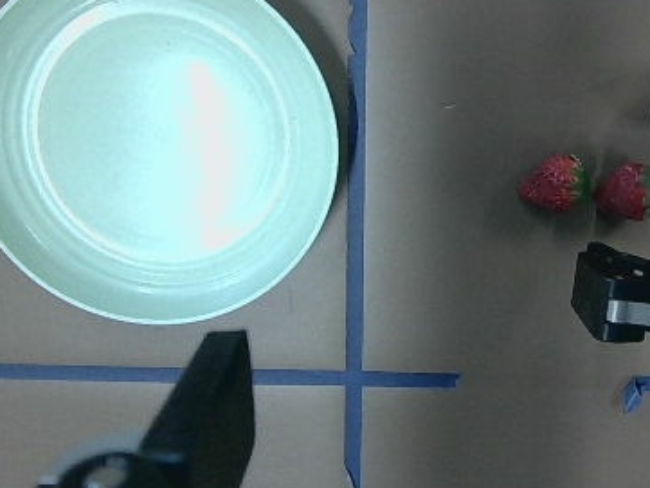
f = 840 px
### how much further does the gripper need to advance to be level with the strawberry near (x=557, y=184)
Options: 96 millimetres | 276 millimetres | 57 millimetres | 163 millimetres
276 millimetres

### how much further does the gripper need to advance to be level with the plate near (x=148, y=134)
Options: 158 millimetres | 987 millimetres | 536 millimetres | 291 millimetres
291 millimetres

### The plate left of the gripper?
Options: Yes | No
Yes

### aligned with the strawberry near (x=557, y=184) within 30 millimetres?
Options: No | Yes
No

